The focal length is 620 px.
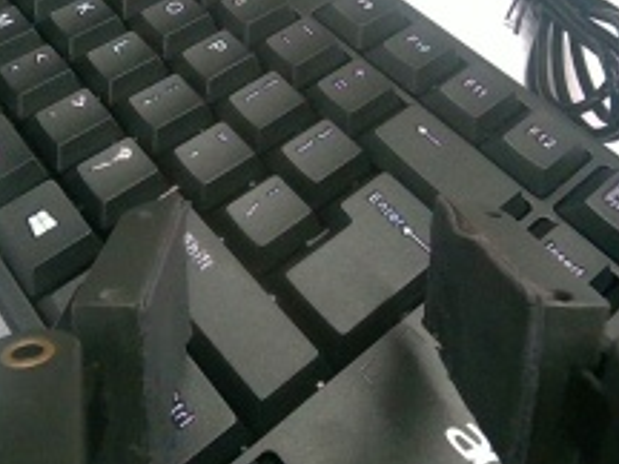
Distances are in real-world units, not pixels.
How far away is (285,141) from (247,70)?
0.072 feet

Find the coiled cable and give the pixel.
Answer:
(563, 4)

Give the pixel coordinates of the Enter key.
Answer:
(365, 262)

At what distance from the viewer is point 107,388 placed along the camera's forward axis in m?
0.070

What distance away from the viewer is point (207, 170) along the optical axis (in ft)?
0.430

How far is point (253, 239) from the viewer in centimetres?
12.4

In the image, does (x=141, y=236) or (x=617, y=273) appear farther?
(x=617, y=273)

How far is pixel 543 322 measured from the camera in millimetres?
70

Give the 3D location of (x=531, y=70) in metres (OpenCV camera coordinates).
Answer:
(0.064, -0.047, 0.186)

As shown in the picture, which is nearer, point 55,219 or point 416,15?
point 55,219

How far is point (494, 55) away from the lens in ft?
0.627

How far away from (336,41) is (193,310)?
78 millimetres

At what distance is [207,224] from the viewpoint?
0.431 feet

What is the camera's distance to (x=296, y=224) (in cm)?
12.7

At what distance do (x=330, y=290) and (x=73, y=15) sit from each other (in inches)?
3.86

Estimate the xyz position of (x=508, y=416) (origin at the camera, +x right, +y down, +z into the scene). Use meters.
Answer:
(0.023, 0.022, 0.076)

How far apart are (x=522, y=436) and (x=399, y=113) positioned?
8.5 centimetres

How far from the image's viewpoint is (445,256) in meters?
0.092

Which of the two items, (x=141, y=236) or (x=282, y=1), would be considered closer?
(x=141, y=236)
